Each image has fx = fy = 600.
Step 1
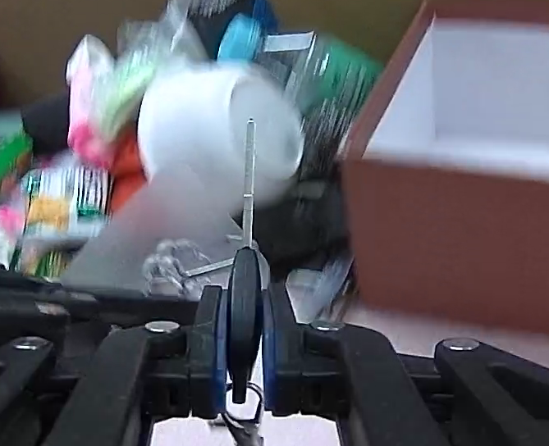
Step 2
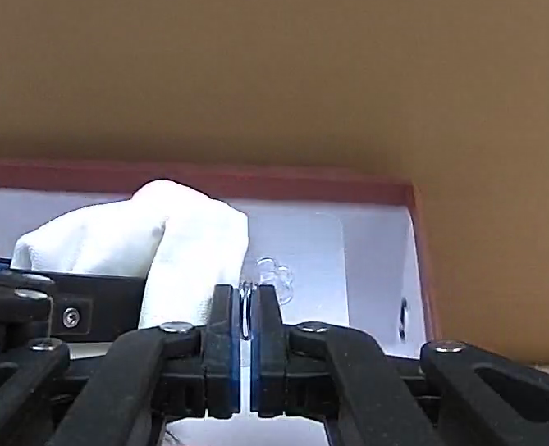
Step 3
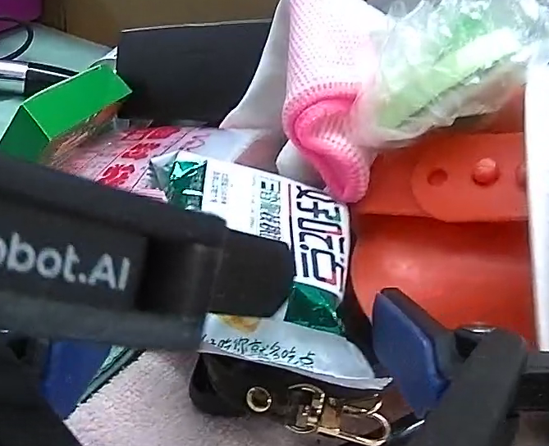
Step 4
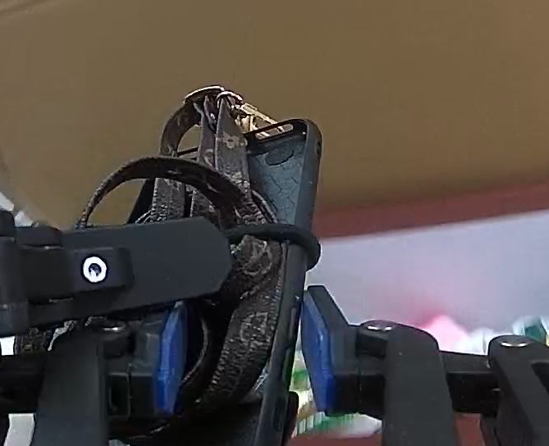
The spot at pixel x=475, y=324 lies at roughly forty-one centimetres from the camera.
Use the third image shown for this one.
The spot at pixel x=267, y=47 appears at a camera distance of twenty-four centimetres.
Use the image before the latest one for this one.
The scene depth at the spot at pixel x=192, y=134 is twenty-five centimetres.
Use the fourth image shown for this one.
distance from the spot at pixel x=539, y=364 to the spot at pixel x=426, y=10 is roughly thirty centimetres
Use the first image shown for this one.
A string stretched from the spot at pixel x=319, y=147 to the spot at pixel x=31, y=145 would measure twenty-seven centimetres.
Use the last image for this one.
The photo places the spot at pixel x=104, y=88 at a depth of forty-two centimetres.
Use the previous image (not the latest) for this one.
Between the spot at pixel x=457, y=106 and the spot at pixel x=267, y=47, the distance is ten centimetres.
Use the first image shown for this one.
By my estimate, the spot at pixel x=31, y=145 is fifty centimetres from the camera.
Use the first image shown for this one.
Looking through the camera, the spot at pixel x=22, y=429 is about seven centimetres away.
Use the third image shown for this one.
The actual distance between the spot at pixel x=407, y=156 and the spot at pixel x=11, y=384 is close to fifteen centimetres.
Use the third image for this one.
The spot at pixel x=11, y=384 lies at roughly eight centimetres from the camera.
